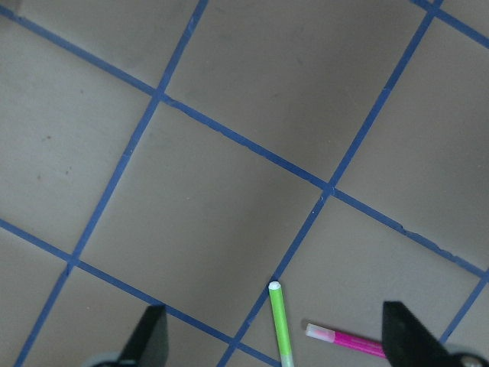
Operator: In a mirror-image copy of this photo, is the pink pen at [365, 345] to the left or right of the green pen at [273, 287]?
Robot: left
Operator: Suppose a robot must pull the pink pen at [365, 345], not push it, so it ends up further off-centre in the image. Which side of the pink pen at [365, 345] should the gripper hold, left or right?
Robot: right
